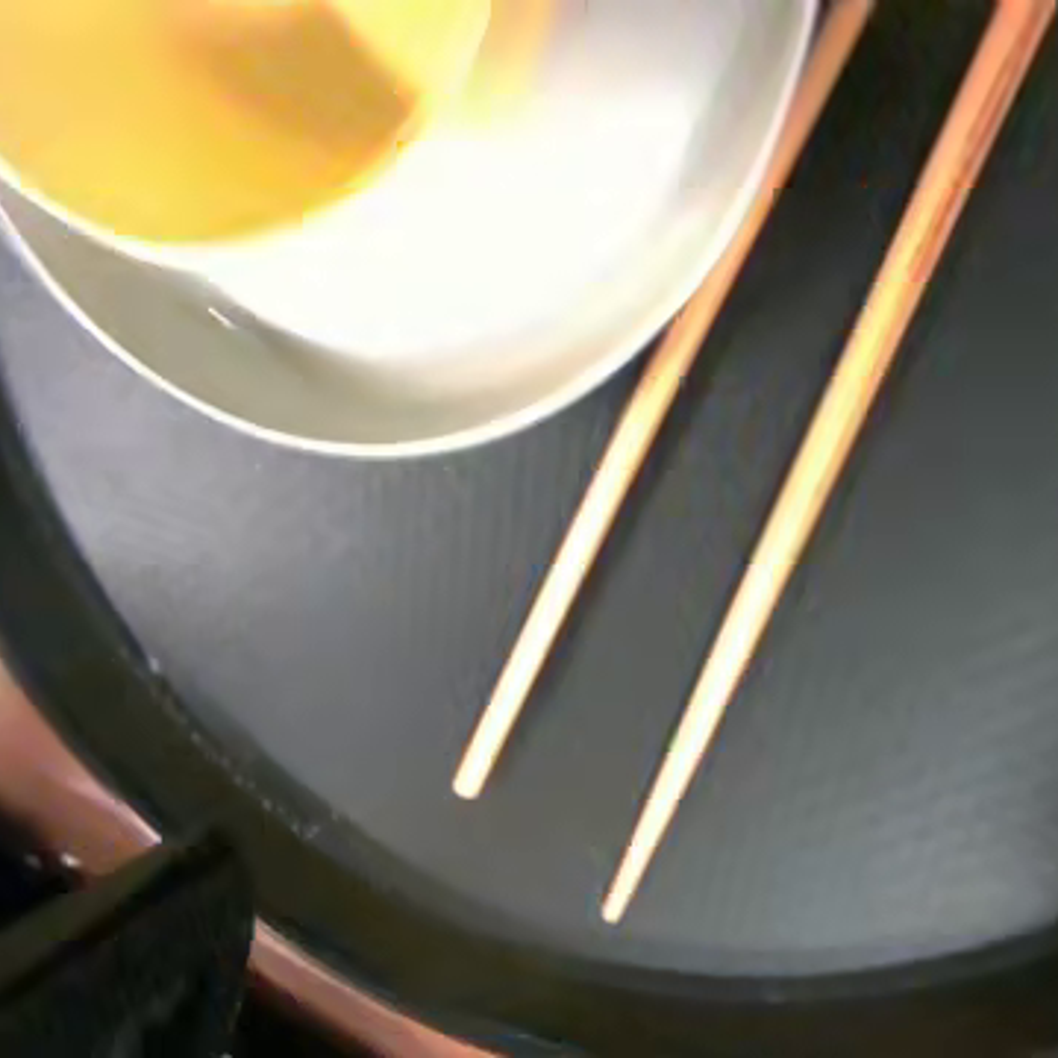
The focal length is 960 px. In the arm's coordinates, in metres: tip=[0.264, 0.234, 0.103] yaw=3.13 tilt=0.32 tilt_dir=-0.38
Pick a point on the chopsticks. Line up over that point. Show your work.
Chopsticks: pixel (812, 483)
Where the gripper would land: (834, 538)
Offset right in the picture ≈ -0.005 m
Offset up in the picture ≈ 0.011 m
Picture right, in the arm's axes = (cos(yaw), sin(yaw)) = (cos(3.13), sin(3.13)) = (-1.000, 0.012)
Picture up, in the arm's axes = (-sin(yaw), cos(yaw)) = (-0.012, -1.000)
Move = offset right * picture right + offset up * picture up = -0.005 * (-1.000, 0.012) + 0.011 * (-0.012, -1.000) = (0.005, -0.011) m
New position = tip + move = (0.264, 0.234) + (0.005, -0.011) = (0.269, 0.223) m
Distance to move = sqrt(0.005^2 + (-0.011)^2) = 0.012 m
Already lined up (within 0.02 m)? 0.012 < 0.02, so yes
